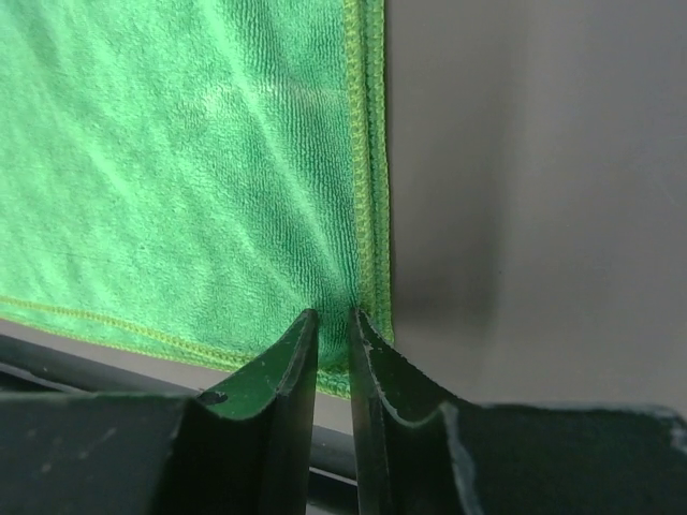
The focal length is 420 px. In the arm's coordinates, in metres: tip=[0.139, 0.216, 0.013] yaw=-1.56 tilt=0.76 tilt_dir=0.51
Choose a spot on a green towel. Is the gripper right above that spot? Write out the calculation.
Green towel: at (194, 190)
Spot straight below the gripper: (335, 316)
Gap right in the image ≈ -0.059 m
Gap up in the image ≈ 0.043 m
Image right, in the arm's axes = (cos(yaw), sin(yaw)) = (cos(-1.56), sin(-1.56)) = (0.011, -1.000)
Image up, in the arm's axes = (-sin(yaw), cos(yaw)) = (1.000, 0.011)
Move = gap right × image right + gap up × image up = -0.059 × (0.011, -1.000) + 0.043 × (1.000, 0.011) = (0.042, 0.059) m
Target = tip + move = (0.139, 0.216) + (0.042, 0.059) = (0.181, 0.275) m
Length of the move = √(0.042² + 0.059²) = 0.072 m
Lined up (within 0.02 m)? 0.072 ≥ 0.02, so no
